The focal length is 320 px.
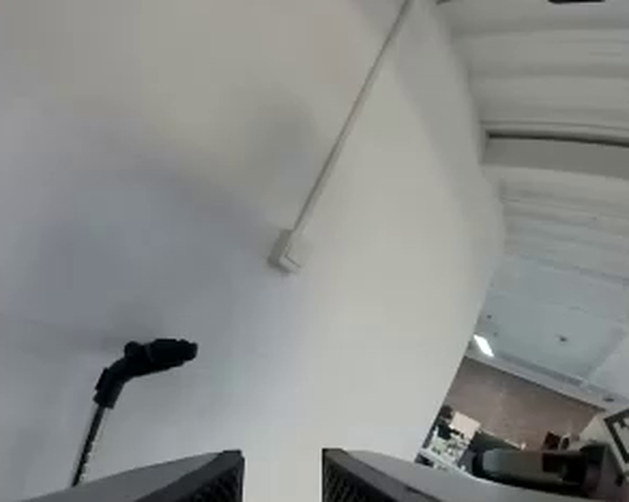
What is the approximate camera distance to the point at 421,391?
1758 mm

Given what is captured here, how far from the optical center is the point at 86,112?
453 millimetres

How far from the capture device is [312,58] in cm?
79.0

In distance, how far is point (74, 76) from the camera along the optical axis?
1.398 ft

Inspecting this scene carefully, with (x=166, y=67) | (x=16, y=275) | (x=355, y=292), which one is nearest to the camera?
(x=16, y=275)

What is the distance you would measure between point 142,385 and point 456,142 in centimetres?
158.9

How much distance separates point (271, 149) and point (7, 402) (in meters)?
0.75

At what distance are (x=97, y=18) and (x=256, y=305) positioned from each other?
68.3cm

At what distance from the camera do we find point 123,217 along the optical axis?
524 millimetres

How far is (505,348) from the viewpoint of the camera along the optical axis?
517.1cm

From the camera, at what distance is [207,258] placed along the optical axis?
2.165ft

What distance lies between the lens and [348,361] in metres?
1.12

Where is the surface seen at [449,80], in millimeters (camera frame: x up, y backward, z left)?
(775, -1369, -613)

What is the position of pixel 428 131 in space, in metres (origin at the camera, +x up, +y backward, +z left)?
(0.484, -1.272, -0.459)

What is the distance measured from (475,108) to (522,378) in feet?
18.40

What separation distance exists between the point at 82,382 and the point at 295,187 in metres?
0.65

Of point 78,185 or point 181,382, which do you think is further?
point 181,382

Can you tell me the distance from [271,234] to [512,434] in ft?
21.08

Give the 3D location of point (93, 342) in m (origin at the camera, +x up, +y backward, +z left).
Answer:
(-0.162, -0.502, 0.409)

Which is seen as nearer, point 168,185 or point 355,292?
point 168,185

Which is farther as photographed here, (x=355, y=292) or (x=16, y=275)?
(x=355, y=292)

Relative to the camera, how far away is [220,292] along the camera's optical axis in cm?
69.5

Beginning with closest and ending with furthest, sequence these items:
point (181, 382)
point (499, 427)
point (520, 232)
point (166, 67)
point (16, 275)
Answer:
point (16, 275) → point (166, 67) → point (181, 382) → point (520, 232) → point (499, 427)
